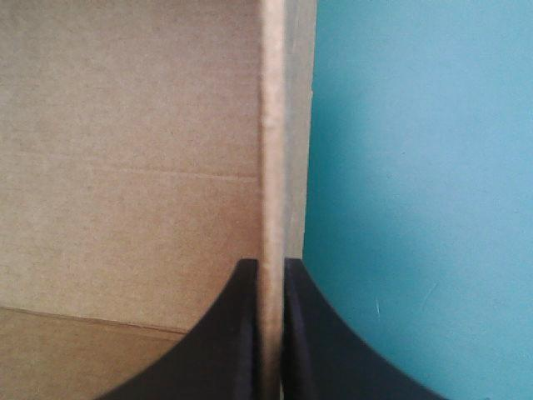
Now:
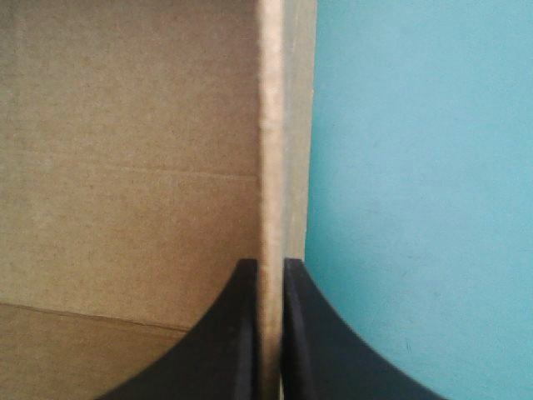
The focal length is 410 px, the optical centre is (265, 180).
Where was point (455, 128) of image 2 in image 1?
[442, 77]
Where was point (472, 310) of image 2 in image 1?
[446, 273]
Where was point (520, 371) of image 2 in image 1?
[494, 340]
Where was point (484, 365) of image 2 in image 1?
[454, 331]
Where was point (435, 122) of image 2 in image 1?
[420, 70]
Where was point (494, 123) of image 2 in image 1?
[485, 71]
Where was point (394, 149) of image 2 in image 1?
[373, 101]
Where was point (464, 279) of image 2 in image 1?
[439, 240]
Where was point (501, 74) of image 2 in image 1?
[498, 14]
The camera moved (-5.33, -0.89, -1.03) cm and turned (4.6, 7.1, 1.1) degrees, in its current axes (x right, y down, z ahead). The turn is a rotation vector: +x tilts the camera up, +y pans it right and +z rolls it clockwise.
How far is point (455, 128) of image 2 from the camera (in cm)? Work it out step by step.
Same point in image 1: (442, 77)
Lens distortion: small
With the camera's turn undone = (442, 77) rotated by (-4.6, -7.1, -1.1) degrees = (381, 112)
Shift in x = 381 - 455 = -74 px
Pixels from centre = 381 - 265 = 116 px
Depth = (focal length × move right - pixels from centre × move ahead) / shift = (410 × (-5.33) - 116 × (-1.03)) / (-74) = (-2185.3 - (-119.48)) / (-74) = -2065.82 / (-74) = 27.9 cm
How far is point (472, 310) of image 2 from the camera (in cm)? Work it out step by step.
Same point in image 1: (446, 273)
Lens distortion: small
With the camera's turn undone = (446, 273) rotated by (-4.6, -7.1, -1.1) degrees = (393, 300)
Shift in x = 393 - 472 = -79 px
Pixels from centre = 393 - 265 = 128 px
Depth = (focal length × move right - pixels from centre × move ahead) / shift = (410 × (-5.33) - 128 × (-1.03)) / (-79) = (-2185.3 - (-131.84)) / (-79) = -2053.46 / (-79) = 26.0 cm
